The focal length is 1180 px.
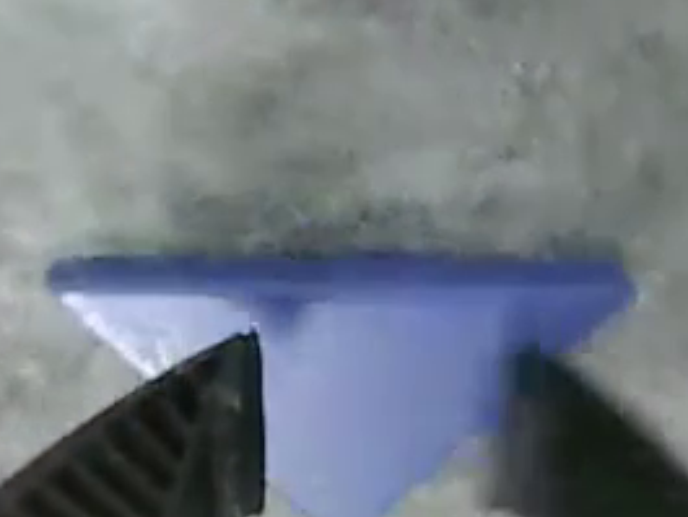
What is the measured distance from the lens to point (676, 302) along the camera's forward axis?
13.6 centimetres

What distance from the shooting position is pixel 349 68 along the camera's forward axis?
0.128m

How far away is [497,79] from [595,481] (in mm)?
45

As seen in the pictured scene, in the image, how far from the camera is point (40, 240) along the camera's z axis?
5.47 inches

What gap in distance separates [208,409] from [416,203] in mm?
36

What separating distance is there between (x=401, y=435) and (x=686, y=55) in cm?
5.2

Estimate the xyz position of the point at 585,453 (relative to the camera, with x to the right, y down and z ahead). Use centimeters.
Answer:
(2.2, 1.8, 11.0)

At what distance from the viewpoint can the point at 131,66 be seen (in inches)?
5.10

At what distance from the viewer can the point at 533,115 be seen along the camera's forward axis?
129mm

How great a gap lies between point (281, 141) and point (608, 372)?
0.047m

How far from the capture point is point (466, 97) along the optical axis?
0.422ft

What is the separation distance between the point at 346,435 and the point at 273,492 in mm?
21

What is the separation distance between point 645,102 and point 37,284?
0.073m

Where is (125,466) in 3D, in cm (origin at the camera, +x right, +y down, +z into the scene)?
(-1.9, 1.8, 10.4)

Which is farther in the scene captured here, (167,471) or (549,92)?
(549,92)

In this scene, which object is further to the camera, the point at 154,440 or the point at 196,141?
the point at 196,141

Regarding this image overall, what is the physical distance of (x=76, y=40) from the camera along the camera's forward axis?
0.423ft

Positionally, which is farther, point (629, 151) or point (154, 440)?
point (629, 151)

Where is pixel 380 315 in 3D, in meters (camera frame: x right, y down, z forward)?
(0.004, 0.006, 0.127)

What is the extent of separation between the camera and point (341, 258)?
0.446 ft

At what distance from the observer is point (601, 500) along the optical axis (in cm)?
10.3
